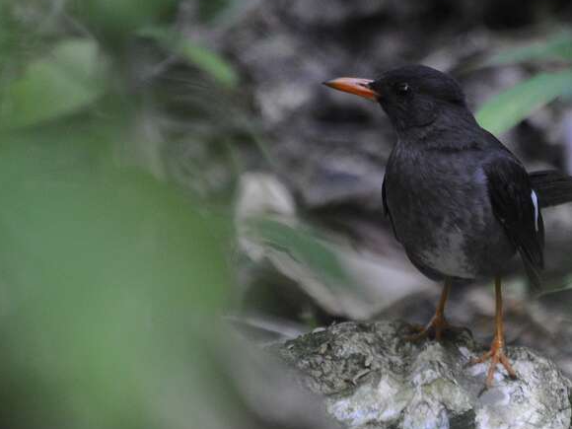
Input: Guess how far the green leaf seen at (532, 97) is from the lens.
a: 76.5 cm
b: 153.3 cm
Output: a
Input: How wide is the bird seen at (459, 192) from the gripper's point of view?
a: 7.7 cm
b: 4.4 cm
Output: a
